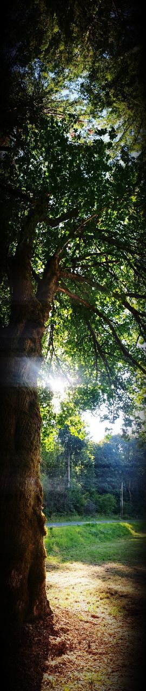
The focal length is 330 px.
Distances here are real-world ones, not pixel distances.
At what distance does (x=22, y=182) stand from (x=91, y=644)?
24.0ft

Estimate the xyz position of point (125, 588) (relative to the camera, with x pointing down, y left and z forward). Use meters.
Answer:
(5.66, -1.21, 7.59)

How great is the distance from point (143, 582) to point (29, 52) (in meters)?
11.5

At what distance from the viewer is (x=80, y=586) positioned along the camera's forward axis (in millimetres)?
7738

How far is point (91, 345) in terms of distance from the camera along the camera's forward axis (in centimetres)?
948

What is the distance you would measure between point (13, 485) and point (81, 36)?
6.77 metres

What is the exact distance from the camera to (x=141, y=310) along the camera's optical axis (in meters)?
9.40

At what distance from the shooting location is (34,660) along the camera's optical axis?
3664mm

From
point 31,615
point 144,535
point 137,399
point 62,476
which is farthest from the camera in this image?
point 62,476

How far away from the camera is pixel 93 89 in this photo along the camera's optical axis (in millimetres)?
5668

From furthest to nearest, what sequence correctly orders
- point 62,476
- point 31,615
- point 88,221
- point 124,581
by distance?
1. point 62,476
2. point 124,581
3. point 88,221
4. point 31,615

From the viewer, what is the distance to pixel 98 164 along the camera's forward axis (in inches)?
194

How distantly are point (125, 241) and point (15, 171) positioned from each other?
2.54m

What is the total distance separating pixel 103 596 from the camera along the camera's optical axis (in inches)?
262

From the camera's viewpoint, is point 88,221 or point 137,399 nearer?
point 88,221

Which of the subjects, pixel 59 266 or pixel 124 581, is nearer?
pixel 59 266

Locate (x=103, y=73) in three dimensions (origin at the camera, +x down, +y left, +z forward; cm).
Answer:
(-452, -50, 541)

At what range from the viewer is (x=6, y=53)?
16.4ft

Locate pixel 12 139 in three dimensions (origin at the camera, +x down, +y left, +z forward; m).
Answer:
(-3.72, 1.09, 5.90)

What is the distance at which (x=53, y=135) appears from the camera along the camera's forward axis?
5125 millimetres

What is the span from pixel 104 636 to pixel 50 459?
31.6 metres

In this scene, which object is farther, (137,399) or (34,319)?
(137,399)

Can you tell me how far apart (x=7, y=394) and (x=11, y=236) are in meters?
3.05
